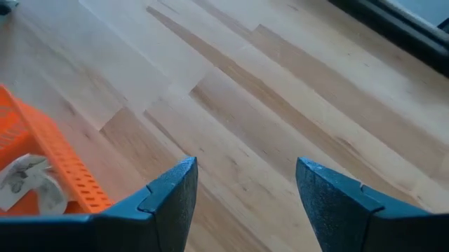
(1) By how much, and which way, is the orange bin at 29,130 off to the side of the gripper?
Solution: 16.8 centimeters left
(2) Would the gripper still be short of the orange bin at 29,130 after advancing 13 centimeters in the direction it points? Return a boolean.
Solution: False
